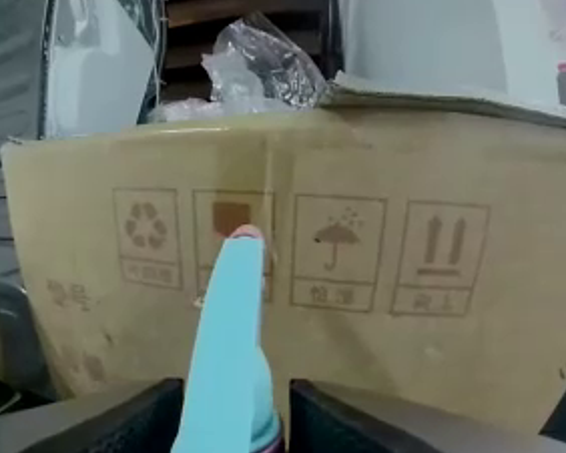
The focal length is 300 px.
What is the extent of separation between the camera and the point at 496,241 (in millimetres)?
158

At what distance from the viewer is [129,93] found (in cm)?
70.6

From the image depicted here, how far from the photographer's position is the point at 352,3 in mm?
1484

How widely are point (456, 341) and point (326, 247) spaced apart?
0.108 metres

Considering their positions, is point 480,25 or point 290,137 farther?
point 480,25

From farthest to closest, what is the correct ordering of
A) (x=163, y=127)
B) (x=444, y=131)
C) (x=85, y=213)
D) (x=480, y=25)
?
(x=480, y=25), (x=85, y=213), (x=163, y=127), (x=444, y=131)

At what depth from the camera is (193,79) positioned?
190.3 cm

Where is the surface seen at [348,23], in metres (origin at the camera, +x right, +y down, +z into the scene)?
(0.425, -1.249, 1.664)

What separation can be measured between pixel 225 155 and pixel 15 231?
0.755 ft

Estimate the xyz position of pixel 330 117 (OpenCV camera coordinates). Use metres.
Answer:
(0.025, -0.057, 0.154)

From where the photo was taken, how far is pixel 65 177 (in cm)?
19.3

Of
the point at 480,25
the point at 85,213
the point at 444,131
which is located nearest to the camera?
the point at 444,131

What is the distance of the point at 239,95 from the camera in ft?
0.973

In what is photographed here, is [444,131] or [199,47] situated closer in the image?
[444,131]

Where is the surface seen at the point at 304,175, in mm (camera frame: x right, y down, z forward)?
(12, -28, 163)

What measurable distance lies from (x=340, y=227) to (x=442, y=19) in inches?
24.50

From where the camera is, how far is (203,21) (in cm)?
145.3

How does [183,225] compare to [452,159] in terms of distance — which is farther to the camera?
[183,225]

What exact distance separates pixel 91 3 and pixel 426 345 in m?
0.919

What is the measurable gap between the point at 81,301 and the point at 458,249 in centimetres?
27.9

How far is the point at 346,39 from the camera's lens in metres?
1.813

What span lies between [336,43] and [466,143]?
76.30 inches

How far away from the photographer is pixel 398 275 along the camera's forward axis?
169mm
